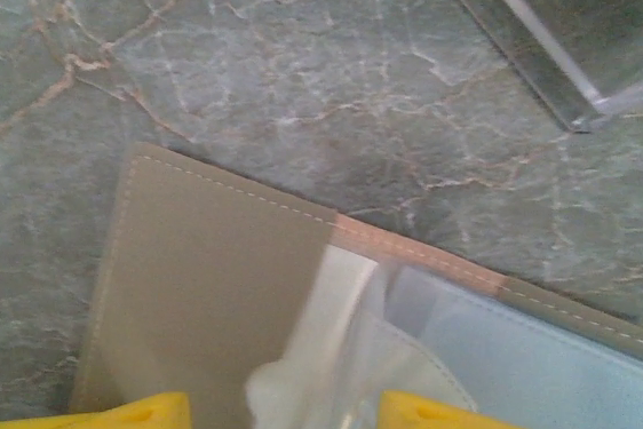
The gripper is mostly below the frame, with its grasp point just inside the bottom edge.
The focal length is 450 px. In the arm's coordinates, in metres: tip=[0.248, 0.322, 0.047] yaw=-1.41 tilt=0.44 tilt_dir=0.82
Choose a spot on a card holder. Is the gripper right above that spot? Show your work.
Card holder: at (198, 280)
Spot straight below the gripper: (312, 360)
Gap right in the picture ≈ -0.034 m
Gap up in the picture ≈ 0.020 m
Picture right, in the arm's axes = (cos(yaw), sin(yaw)) = (cos(-1.41), sin(-1.41)) = (0.160, -0.987)
Picture up, in the arm's axes = (-sin(yaw), cos(yaw)) = (0.987, 0.160)
Move = gap right × picture right + gap up × picture up = -0.034 × (0.160, -0.987) + 0.020 × (0.987, 0.160) = (0.014, 0.037) m
New position = tip + move = (0.248, 0.322) + (0.014, 0.037) = (0.262, 0.359) m
Length of the move = √(0.014² + 0.037²) = 0.040 m
Lined up (within 0.02 m)? 0.040 ≥ 0.02, so no
